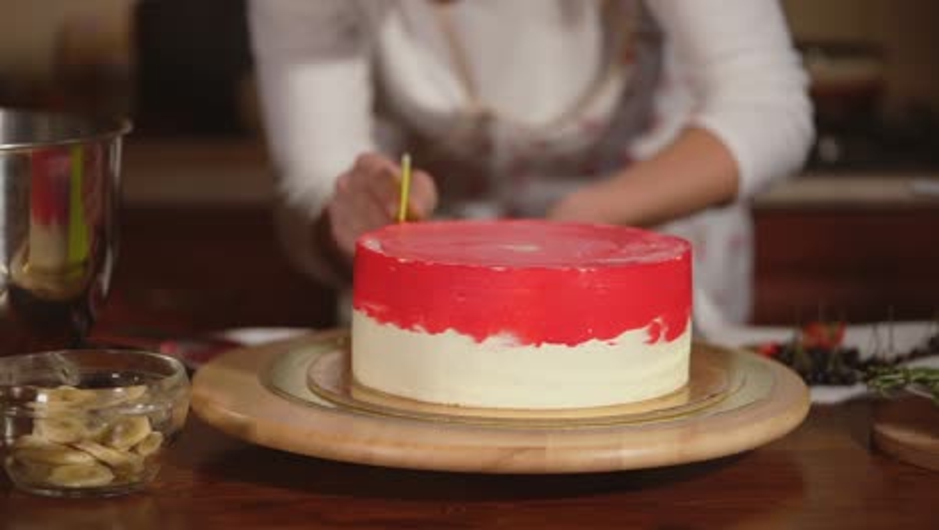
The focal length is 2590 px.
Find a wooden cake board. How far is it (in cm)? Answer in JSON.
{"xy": [446, 444], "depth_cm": 146.0}
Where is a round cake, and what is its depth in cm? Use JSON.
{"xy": [520, 314], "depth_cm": 153.7}
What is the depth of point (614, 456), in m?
1.458
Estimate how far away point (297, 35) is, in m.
2.271
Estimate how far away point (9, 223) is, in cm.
159.0
